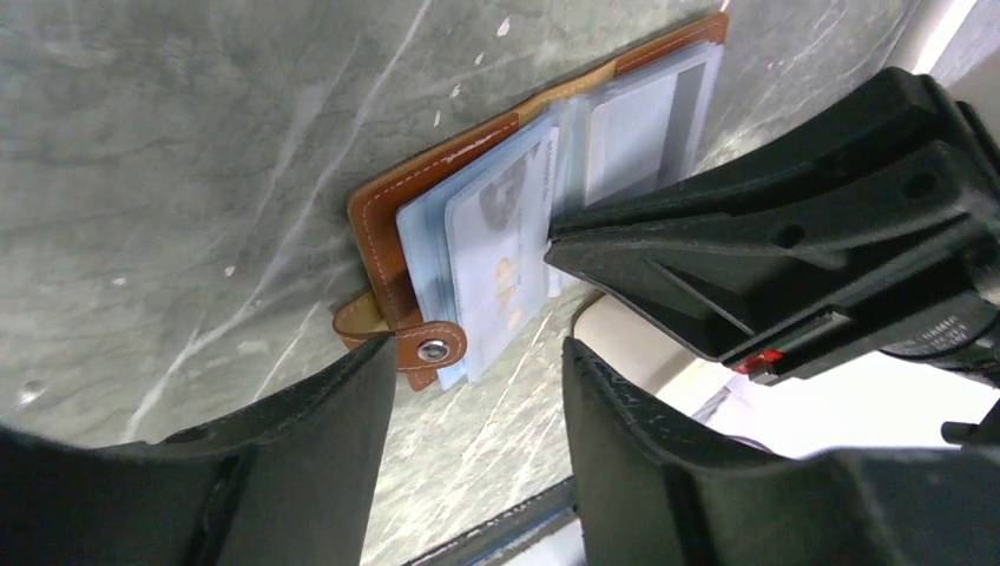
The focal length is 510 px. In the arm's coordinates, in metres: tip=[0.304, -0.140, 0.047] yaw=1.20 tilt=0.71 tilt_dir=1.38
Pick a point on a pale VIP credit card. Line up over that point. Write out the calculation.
Pale VIP credit card: pixel (498, 211)
Going straight down, the gripper lands at: (437, 306)
Offset right in the picture ≈ 0.026 m
Offset up in the picture ≈ 0.023 m
Picture right, in the arm's axes = (cos(yaw), sin(yaw)) = (cos(1.20), sin(1.20)) = (0.362, 0.932)
Picture up, in the arm's axes = (-sin(yaw), cos(yaw)) = (-0.932, 0.362)
Move = offset right · picture right + offset up · picture up = 0.026 · (0.362, 0.932) + 0.023 · (-0.932, 0.362) = (-0.012, 0.033) m
Goal = tip + move = (0.304, -0.140) + (-0.012, 0.033) = (0.292, -0.107) m
Distance to move = √((-0.012)² + 0.033²) = 0.035 m
Lined up before the move (within 0.02 m)? 0.035 ≥ 0.02, so no
